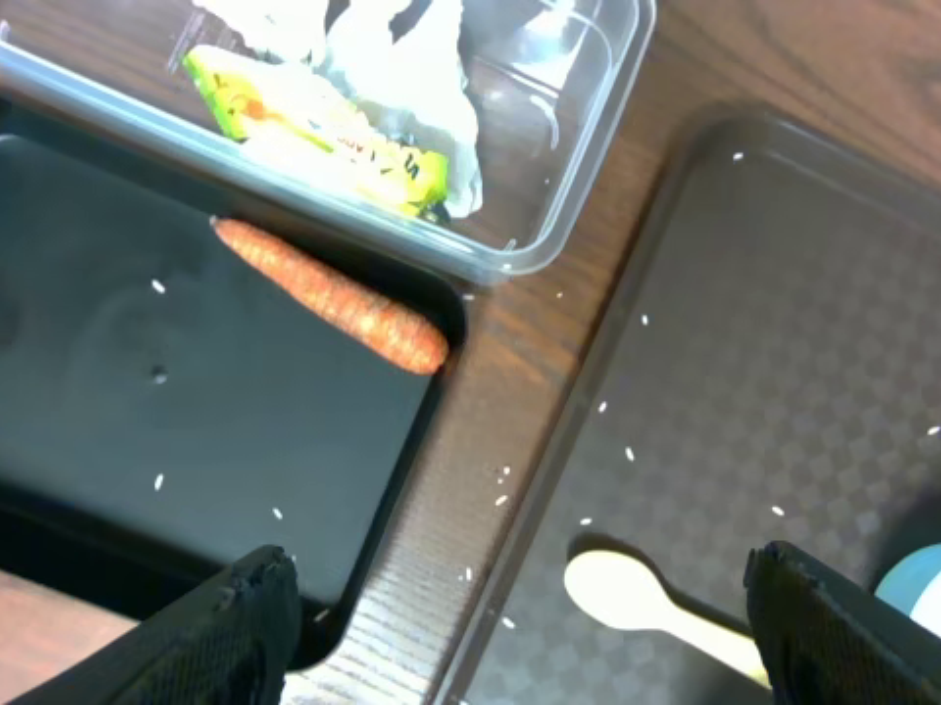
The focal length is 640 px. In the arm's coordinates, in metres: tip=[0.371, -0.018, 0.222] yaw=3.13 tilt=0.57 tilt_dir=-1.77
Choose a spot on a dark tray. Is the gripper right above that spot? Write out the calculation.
Dark tray: pixel (79, 382)
Spot straight below the gripper: (462, 465)
Error right in the picture ≈ -0.187 m
Error up in the picture ≈ 0.040 m
Picture right, in the arm's axes = (cos(yaw), sin(yaw)) = (cos(3.13), sin(3.13)) = (-1.000, 0.012)
Picture up, in the arm's axes = (-sin(yaw), cos(yaw)) = (-0.012, -1.000)
Move = error right * picture right + error up * picture up = -0.187 * (-1.000, 0.012) + 0.040 * (-0.012, -1.000) = (0.187, -0.042) m
Goal = tip + move = (0.371, -0.018) + (0.187, -0.042) = (0.558, -0.060) m
Distance to move = sqrt(0.187^2 + (-0.042)^2) = 0.192 m
Lined up (within 0.02 m)? 0.192 >= 0.02, so no
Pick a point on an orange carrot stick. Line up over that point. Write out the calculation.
Orange carrot stick: pixel (393, 331)
Spot straight below the gripper: (462, 465)
Error right in the picture ≈ -0.035 m
Error up in the picture ≈ 0.065 m
Picture right, in the arm's axes = (cos(yaw), sin(yaw)) = (cos(3.13), sin(3.13)) = (-1.000, 0.012)
Picture up, in the arm's axes = (-sin(yaw), cos(yaw)) = (-0.012, -1.000)
Move = error right * picture right + error up * picture up = -0.035 * (-1.000, 0.012) + 0.065 * (-0.012, -1.000) = (0.034, -0.065) m
Goal = tip + move = (0.371, -0.018) + (0.034, -0.065) = (0.405, -0.083) m
Distance to move = sqrt(0.034^2 + (-0.065)^2) = 0.073 m
Already lined up (within 0.02 m)? 0.073 >= 0.02, so no
